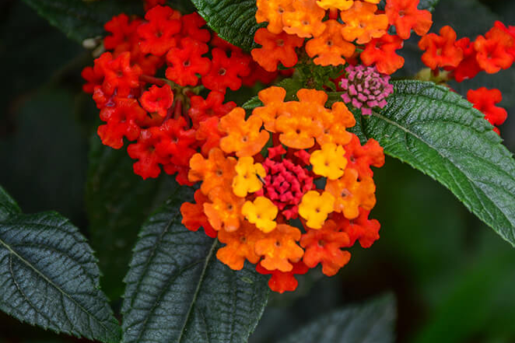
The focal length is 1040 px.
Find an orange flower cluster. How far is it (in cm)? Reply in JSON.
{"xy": [285, 187], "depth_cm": 18.8}
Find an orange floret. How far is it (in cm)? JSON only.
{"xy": [242, 134], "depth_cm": 18.9}
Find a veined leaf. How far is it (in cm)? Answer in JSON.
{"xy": [183, 318], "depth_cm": 20.6}
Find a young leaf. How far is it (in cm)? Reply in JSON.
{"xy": [460, 159], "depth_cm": 19.5}
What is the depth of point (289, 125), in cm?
19.1
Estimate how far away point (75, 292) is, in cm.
19.8
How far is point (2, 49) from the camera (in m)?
0.30
